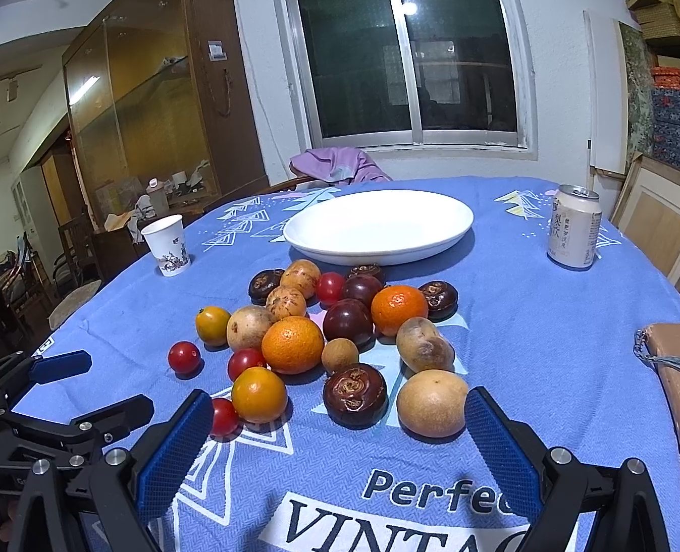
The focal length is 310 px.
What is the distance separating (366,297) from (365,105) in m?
1.509

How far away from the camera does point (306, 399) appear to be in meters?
0.208

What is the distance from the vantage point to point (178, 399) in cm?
22.0

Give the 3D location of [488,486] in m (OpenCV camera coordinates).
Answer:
(0.081, 0.112, 0.125)

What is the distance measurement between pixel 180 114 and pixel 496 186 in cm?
132.8

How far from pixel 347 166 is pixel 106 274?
1.559m

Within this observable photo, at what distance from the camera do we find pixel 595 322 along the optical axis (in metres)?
0.214

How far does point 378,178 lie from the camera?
108.9cm

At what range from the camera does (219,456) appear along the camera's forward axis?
0.169 metres

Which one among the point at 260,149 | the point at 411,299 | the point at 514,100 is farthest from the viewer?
the point at 260,149

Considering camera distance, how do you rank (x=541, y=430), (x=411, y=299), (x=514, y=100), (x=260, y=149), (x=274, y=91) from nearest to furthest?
(x=541, y=430) < (x=411, y=299) < (x=514, y=100) < (x=274, y=91) < (x=260, y=149)

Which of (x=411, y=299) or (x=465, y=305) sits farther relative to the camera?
(x=465, y=305)

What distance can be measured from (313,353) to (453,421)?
0.355 feet

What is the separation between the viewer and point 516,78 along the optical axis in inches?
43.14

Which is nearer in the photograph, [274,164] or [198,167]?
[198,167]

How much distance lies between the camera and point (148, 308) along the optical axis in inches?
14.41

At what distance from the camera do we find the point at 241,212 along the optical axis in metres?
0.681

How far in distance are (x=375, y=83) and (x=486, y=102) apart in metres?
0.565

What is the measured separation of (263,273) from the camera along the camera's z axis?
340 mm

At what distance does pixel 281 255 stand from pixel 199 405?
0.352 metres

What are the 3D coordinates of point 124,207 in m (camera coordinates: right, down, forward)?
(-1.339, -0.459, 1.578)

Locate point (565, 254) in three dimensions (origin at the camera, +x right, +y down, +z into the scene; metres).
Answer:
(0.262, -0.032, 0.293)
